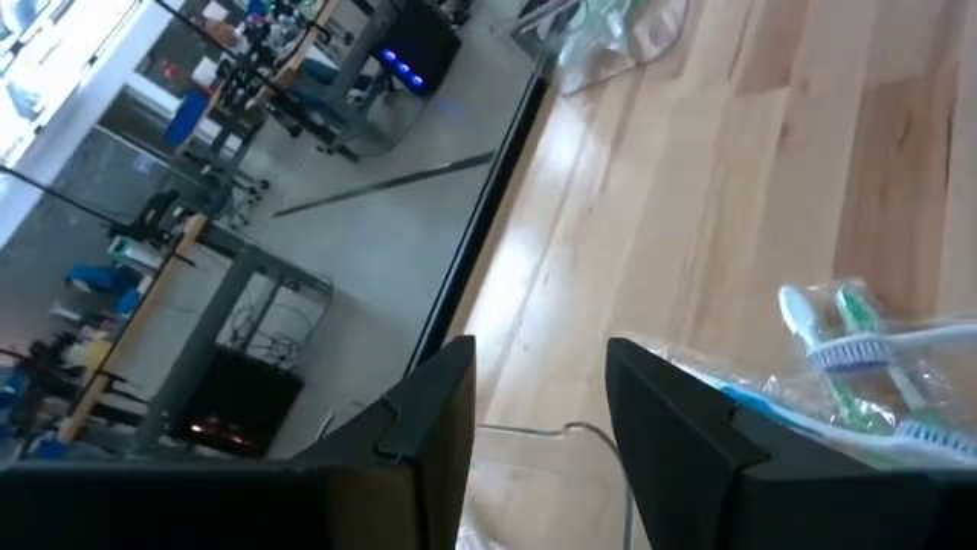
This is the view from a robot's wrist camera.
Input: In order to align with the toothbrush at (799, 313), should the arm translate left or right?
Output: Right.
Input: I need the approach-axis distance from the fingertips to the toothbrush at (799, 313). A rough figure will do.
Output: 14 centimeters.
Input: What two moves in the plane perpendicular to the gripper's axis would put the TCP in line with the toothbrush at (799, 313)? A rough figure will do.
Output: Right by 15 centimeters, then down by 5 centimeters.
